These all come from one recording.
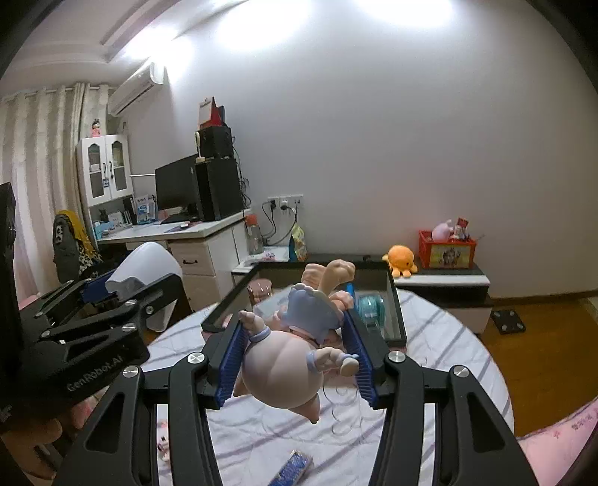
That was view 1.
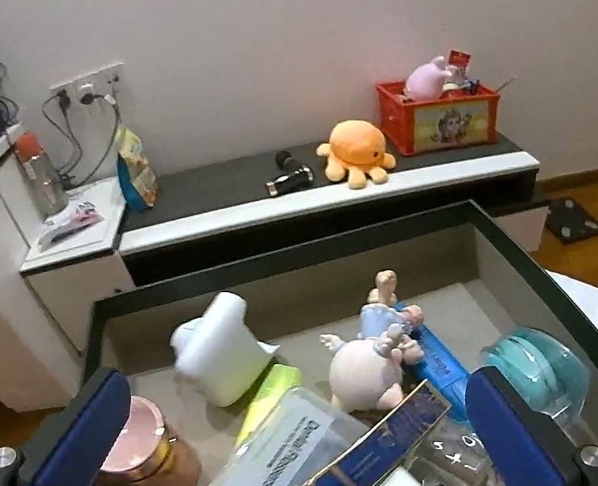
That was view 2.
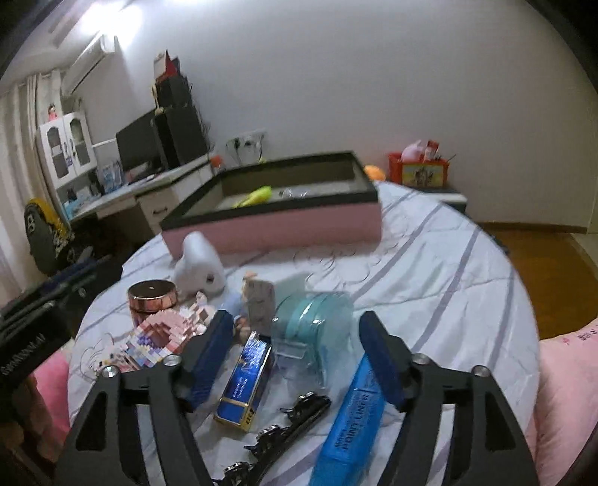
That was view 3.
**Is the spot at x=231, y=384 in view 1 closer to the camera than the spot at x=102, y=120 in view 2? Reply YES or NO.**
YES

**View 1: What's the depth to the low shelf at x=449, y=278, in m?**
0.980

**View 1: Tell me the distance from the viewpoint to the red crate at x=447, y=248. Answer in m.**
1.037

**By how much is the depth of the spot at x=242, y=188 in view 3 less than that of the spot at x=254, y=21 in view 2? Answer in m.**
0.558

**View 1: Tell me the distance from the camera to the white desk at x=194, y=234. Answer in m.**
1.112

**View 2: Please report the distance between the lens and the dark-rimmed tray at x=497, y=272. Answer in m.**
0.259

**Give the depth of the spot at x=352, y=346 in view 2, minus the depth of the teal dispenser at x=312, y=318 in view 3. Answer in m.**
0.091

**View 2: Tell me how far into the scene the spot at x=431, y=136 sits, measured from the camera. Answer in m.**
1.076

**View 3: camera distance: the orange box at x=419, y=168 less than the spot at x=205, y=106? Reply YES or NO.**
YES

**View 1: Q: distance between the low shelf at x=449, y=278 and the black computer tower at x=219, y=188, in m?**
1.365

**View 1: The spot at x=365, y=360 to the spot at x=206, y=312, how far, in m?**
0.417

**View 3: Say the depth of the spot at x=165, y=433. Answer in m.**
0.041

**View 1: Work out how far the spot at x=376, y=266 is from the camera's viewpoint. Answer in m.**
0.438

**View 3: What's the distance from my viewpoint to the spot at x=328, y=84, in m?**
1.029

